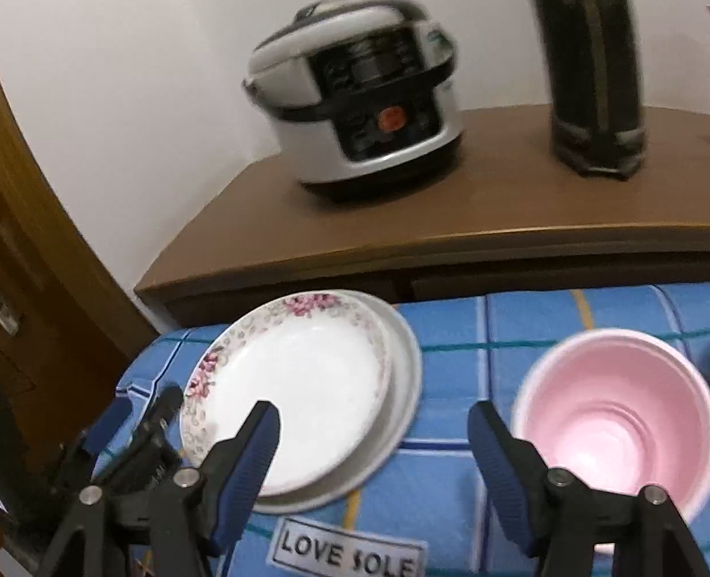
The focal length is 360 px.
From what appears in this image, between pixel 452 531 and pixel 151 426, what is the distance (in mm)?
182

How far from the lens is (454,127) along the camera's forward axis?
1.092ft

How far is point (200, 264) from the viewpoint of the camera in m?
0.404

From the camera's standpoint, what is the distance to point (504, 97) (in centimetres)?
51.2

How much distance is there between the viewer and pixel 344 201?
386 mm

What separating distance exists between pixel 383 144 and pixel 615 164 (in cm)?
23.2

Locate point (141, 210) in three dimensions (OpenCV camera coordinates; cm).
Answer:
(-32.2, -12.3, 45.4)

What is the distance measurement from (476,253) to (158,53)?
0.617 metres

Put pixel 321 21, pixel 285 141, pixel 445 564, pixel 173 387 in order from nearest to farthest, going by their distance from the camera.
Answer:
pixel 445 564, pixel 173 387, pixel 321 21, pixel 285 141

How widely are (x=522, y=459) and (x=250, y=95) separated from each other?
0.385 metres

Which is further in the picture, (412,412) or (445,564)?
(412,412)

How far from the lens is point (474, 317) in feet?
0.860

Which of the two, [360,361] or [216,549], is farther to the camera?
[360,361]

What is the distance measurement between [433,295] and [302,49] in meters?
0.255

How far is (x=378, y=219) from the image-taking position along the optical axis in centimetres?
33.2

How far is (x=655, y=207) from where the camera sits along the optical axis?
0.732ft

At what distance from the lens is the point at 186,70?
0.517 m

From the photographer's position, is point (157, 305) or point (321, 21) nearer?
point (321, 21)

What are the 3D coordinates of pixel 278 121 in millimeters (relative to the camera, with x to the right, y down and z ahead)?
(-77, -168, 320)

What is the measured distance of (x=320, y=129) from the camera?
1.005 ft

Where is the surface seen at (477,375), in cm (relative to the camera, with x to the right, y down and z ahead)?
(8.3, 5.8, 22.5)

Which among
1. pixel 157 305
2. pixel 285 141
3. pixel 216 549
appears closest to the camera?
pixel 216 549

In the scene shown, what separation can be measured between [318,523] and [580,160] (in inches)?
15.15
